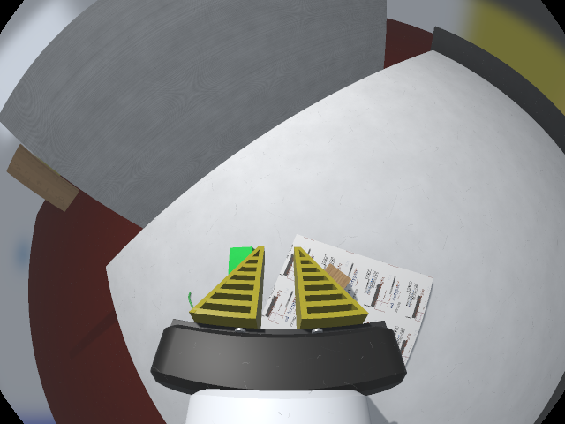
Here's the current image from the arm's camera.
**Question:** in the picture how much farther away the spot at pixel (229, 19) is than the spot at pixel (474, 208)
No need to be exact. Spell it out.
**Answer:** Twelve centimetres

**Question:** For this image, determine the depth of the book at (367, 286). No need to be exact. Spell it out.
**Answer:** Twenty-six centimetres

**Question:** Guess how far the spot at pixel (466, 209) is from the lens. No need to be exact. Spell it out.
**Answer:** Twenty-eight centimetres

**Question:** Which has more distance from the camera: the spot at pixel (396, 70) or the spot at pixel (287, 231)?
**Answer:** The spot at pixel (396, 70)

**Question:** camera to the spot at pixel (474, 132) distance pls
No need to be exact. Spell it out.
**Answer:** Thirty-four centimetres

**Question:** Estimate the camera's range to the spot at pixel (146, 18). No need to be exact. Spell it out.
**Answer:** Twenty-seven centimetres

